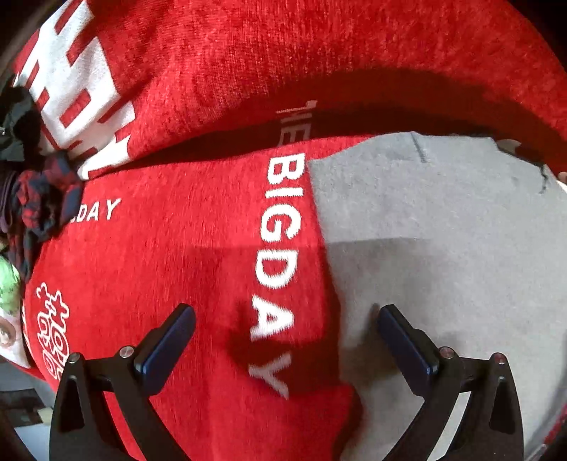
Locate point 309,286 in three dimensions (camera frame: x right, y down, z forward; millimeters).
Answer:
(16, 31, 141)

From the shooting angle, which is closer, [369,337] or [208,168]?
[369,337]

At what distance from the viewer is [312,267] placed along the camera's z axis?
0.475 ft

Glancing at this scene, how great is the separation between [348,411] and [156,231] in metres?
0.211

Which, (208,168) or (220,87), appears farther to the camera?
(208,168)

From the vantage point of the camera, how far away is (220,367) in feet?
0.463

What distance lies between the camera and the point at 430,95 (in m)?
0.112

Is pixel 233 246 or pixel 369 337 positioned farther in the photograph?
pixel 233 246

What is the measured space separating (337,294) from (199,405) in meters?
0.146

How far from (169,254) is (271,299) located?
3.89 inches

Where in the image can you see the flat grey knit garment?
(443, 230)

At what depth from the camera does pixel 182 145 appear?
0.201 meters

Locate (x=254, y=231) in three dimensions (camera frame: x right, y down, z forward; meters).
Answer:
(-0.024, -0.006, 0.167)

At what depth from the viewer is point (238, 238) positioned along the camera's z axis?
16.9cm

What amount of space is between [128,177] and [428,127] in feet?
1.041

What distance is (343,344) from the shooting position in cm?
12.1

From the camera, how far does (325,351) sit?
0.124 metres

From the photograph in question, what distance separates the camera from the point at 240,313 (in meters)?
0.149
